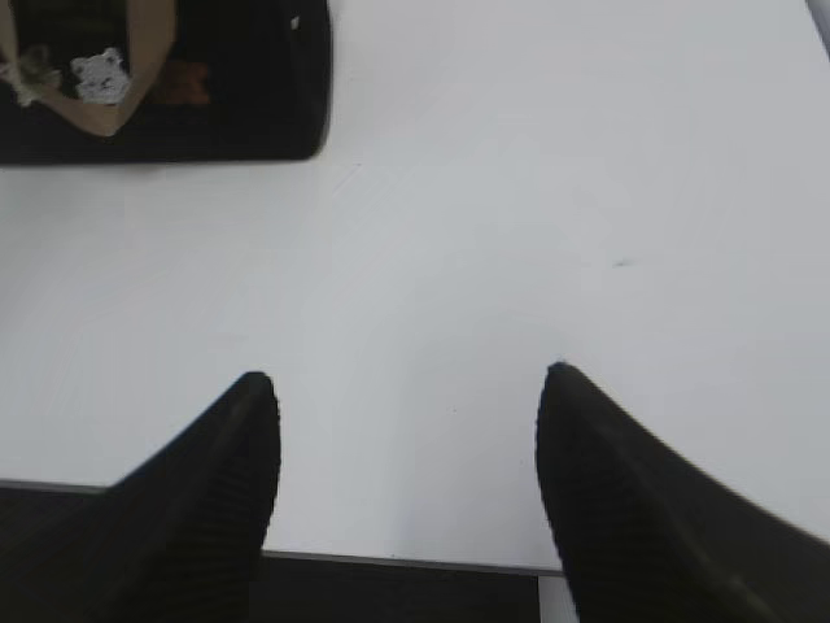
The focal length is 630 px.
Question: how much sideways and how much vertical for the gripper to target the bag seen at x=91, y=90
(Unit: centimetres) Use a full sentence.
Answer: Lining the jaws up with the bag seen at x=91, y=90 requires a translation of 19.7 centimetres to the left and 1.9 centimetres up.

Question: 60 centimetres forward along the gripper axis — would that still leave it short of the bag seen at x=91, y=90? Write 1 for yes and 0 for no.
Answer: 0

